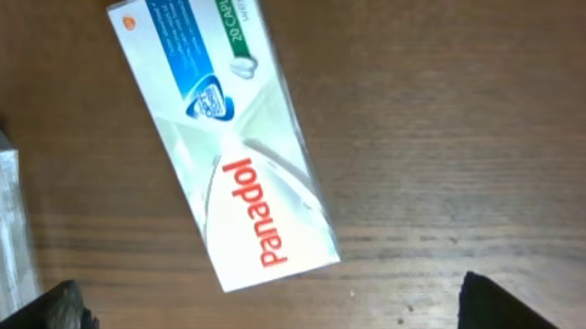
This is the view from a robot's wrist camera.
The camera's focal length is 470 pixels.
Q: If we only count the gripper's forward direction, how far is the white Panadol box located at [190, 28] from the fingertips? No need to be exact. Tell me briefly.
A: About 9 centimeters along the axis.
Q: The white Panadol box located at [190, 28] is the target. How far do I shift sideways and vertically to align? No need to be exact. Reply in plain English.
A: Needs 2 centimeters left and 4 centimeters up to point at the white Panadol box located at [190, 28].
